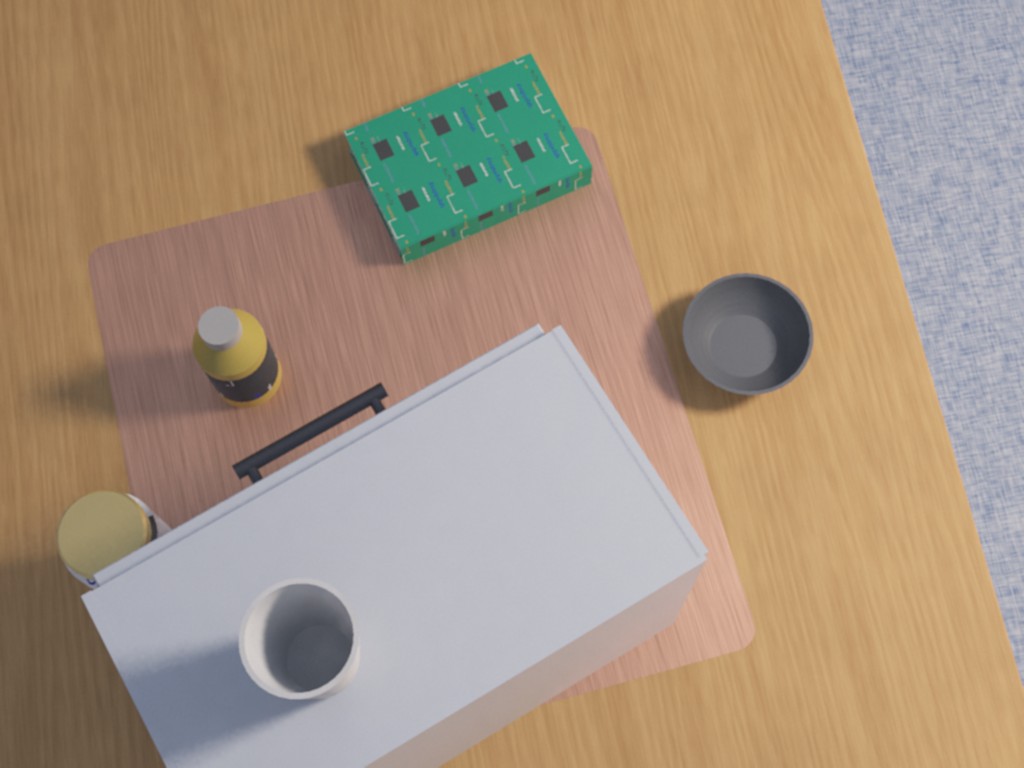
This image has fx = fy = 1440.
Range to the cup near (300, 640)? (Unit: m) 0.854 meters.
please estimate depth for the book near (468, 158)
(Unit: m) 1.186 meters.
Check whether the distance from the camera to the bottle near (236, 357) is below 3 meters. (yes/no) Yes.
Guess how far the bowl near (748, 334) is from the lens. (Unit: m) 1.162 meters.
